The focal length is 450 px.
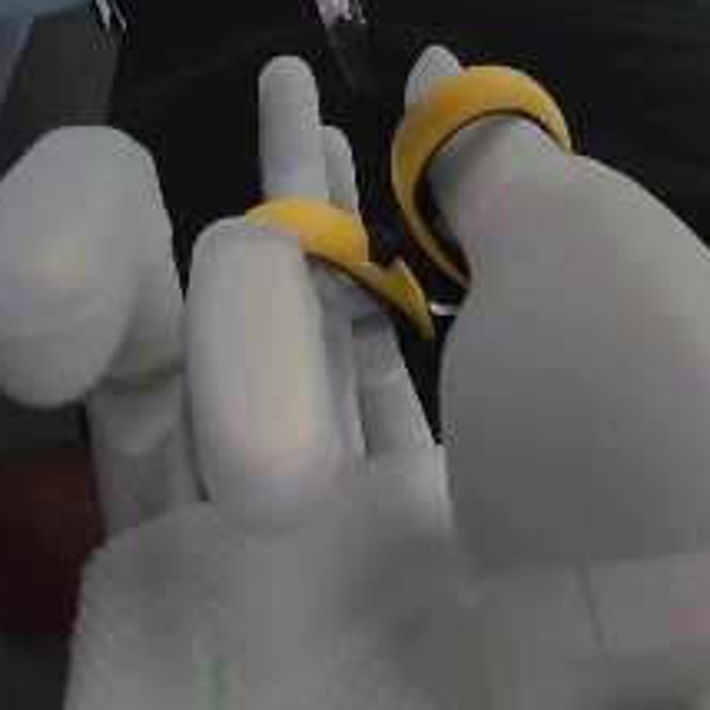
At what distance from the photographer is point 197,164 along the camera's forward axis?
0.754m

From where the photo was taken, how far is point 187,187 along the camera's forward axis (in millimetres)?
745

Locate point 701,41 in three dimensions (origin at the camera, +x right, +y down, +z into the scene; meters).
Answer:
(0.967, -0.681, 0.864)

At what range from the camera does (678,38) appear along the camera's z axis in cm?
86.0

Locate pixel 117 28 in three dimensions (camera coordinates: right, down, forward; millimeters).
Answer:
(-249, -240, 367)

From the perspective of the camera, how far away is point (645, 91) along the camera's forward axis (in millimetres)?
814

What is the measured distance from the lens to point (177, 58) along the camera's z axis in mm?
801

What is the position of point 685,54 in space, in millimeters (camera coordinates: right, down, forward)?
(868, -616, 847)

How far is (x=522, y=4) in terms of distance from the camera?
0.866 m

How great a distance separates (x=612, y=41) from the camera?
0.848m

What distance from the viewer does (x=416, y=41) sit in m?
0.824

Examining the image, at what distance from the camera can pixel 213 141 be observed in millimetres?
761
